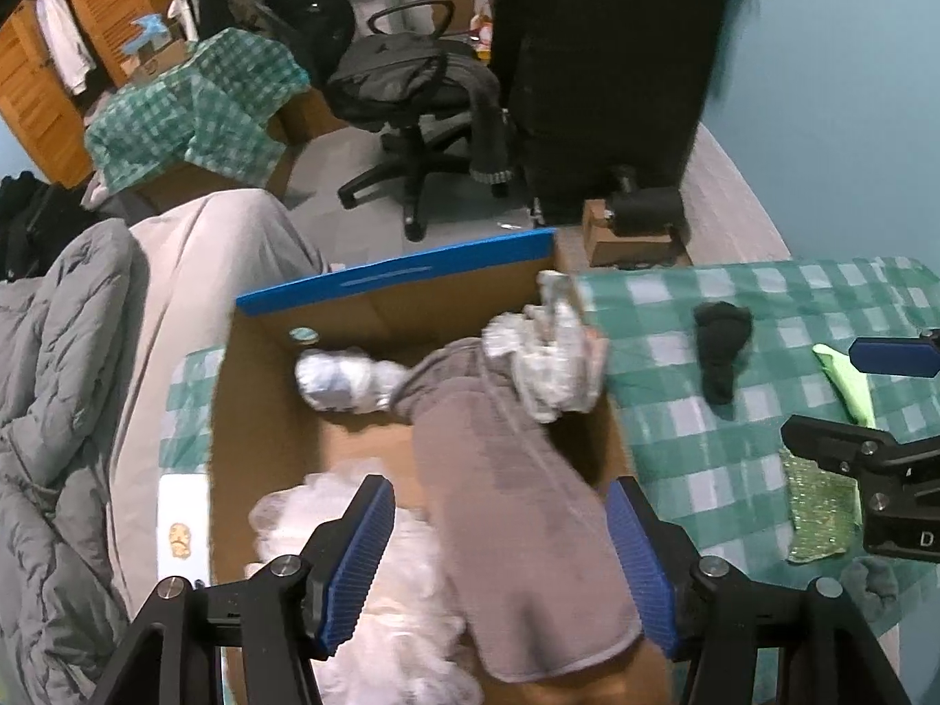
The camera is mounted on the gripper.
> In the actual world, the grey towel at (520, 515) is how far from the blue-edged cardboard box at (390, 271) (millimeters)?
Just about 174 mm.
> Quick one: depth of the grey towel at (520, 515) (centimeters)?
Somewhere near 22 cm.
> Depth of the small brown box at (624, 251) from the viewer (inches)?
It's roughly 49 in from the lens.
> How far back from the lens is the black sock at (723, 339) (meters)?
About 0.31 m.
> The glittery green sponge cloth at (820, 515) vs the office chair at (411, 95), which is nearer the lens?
Closer: the glittery green sponge cloth
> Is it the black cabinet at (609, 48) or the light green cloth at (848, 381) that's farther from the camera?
It would be the black cabinet.
